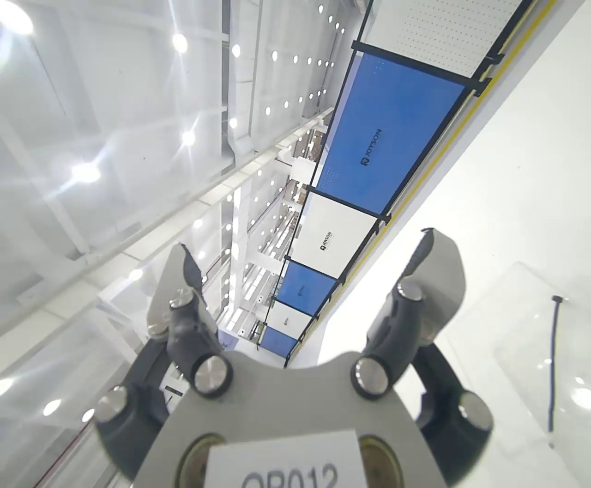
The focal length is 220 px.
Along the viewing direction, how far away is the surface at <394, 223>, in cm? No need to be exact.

234 centimetres.

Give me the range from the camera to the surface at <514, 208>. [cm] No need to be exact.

24 centimetres.

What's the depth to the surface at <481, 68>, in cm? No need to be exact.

156 centimetres.

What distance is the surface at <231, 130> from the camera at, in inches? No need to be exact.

219 inches.

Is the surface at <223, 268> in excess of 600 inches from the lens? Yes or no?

No.

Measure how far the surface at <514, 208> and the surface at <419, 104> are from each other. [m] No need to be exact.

2.16 metres.

